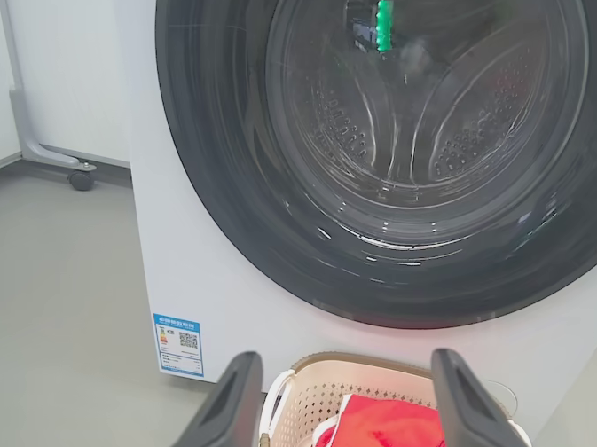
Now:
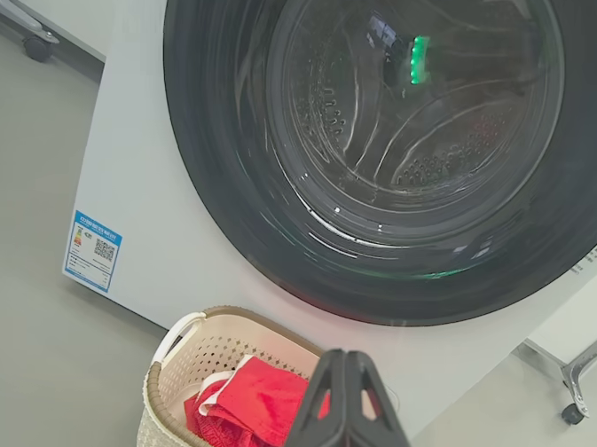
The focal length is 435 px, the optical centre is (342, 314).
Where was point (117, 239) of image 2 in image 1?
[195, 326]
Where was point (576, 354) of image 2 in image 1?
out of view
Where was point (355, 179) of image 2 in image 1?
[392, 188]
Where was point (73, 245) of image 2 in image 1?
[161, 344]
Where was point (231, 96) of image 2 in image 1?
[248, 158]
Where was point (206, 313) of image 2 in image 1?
[294, 369]
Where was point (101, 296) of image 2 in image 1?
[199, 381]
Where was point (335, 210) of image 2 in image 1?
[383, 227]
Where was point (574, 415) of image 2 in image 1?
out of view
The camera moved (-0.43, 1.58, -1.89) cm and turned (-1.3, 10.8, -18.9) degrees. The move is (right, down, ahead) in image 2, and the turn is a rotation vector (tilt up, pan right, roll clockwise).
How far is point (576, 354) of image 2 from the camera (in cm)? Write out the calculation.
Match in image 1: out of view, so can't triangulate
Depth by eye ~ 121.6 cm
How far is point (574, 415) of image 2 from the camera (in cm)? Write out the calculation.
Match in image 1: out of view, so can't triangulate
Depth by eye ~ 115.1 cm
